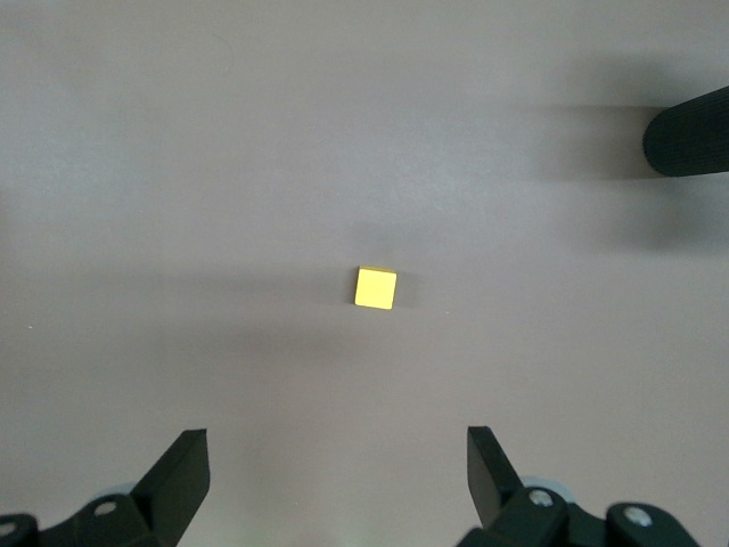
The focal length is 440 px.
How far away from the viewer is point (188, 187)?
616 millimetres

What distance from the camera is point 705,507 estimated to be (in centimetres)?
67.8

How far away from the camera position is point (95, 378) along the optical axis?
65.5cm

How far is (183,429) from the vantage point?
66.5 cm

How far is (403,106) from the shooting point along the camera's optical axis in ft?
1.968

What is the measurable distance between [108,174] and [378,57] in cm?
40.8

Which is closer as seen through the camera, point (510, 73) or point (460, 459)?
point (510, 73)

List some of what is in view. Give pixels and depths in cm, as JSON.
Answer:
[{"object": "yellow block", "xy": [376, 288], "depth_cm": 59.0}]

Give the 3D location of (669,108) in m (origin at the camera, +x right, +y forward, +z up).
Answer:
(0.411, 0.594, 0.227)

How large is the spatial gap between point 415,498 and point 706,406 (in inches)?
18.16

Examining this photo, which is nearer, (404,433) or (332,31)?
(332,31)

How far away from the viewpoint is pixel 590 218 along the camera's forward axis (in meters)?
0.619

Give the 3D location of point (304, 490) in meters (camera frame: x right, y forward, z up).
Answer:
(-0.097, 0.679, -0.333)

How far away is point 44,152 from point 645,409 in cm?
94.7

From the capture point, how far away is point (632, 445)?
665 mm

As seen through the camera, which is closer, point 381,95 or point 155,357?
point 381,95

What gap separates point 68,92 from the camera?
23.56 inches

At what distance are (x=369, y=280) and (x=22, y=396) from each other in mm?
557
